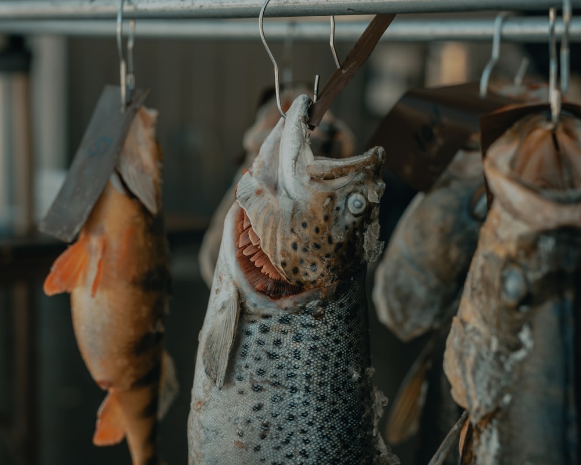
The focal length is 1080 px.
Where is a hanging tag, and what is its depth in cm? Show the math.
Pixel: (92, 164)
Opposite edges: (56, 236), (136, 90)
Size in pixels = √((136 - 56)² + (236 - 90)²) = 166 px
Actual size ≈ 10.5 cm
Depth = focal length × actual size / size in pixels = 1080 × 10.5 / 166 = 68.3 cm
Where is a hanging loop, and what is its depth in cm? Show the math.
Pixel: (553, 70)
Opposite edges: (551, 8), (554, 124)
Size in pixels = √((554 - 551)² + (124 - 8)²) = 116 px
Actual size ≈ 5.6 cm
Depth = focal length × actual size / size in pixels = 1080 × 5.6 / 116 = 52.1 cm
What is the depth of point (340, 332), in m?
0.601
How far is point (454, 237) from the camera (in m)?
0.751
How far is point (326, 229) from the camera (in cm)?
59.0
